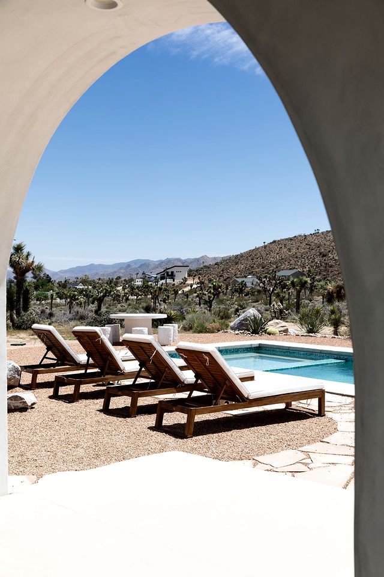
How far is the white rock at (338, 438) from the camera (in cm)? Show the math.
Opposite edges: (321, 440), (354, 441)
Physical span ~ 34.3 cm
Span in the image = sqrt((354 - 321)**2 + (441 - 440)**2) = 33 px
Focal length ~ 550 px
Depth = focal length * physical span / span in the image = 550 * 34.3 / 33 = 571.7 cm
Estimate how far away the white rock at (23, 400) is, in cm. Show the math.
Opposite edges: (7, 403), (36, 399)
Physical span ~ 38.1 cm
Span in the image = sqrt((36 - 7)**2 + (403 - 399)**2) = 29 px
Depth = focal length * physical span / span in the image = 550 * 38.1 / 29 = 722.6 cm
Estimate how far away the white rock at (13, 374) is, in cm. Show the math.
Opposite edges: (11, 360), (12, 388)
Physical span ~ 41.4 cm
Span in the image = sqrt((12 - 11)**2 + (388 - 360)**2) = 28 px
Depth = focal length * physical span / span in the image = 550 * 41.4 / 28 = 813.2 cm
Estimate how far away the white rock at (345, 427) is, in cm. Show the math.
Opposite edges: (337, 426), (354, 426)
Physical span ~ 20.4 cm
Span in the image = 354 - 337 = 17 px
Depth = focal length * physical span / span in the image = 550 * 20.4 / 17 = 660.0 cm
